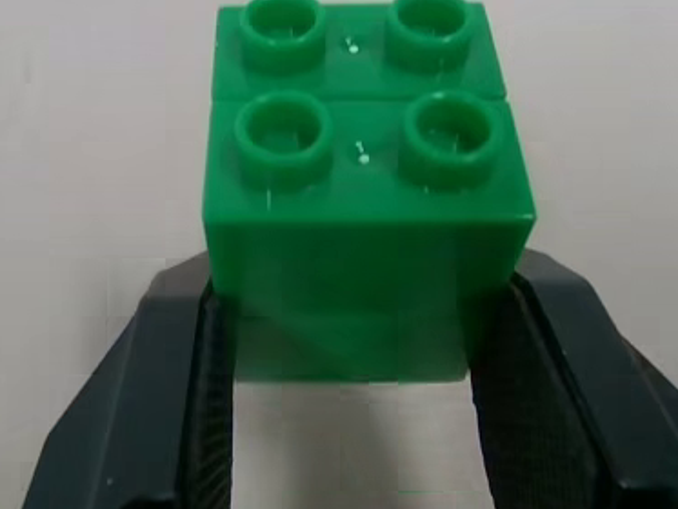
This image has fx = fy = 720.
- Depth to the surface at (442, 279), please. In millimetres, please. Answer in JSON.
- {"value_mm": 81}
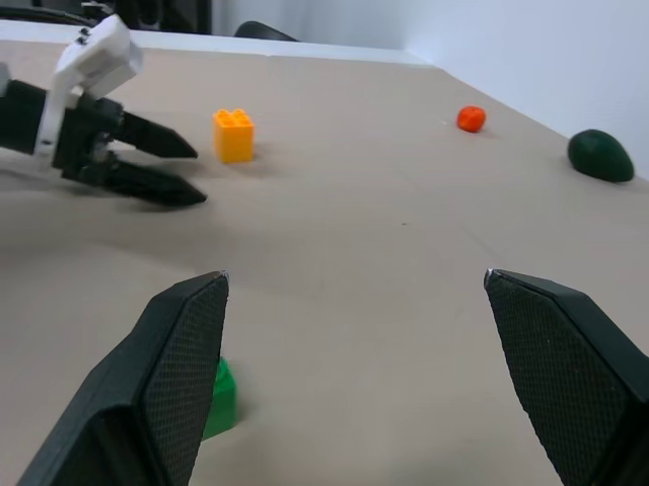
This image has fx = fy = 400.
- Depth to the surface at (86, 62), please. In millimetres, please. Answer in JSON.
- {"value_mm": 244}
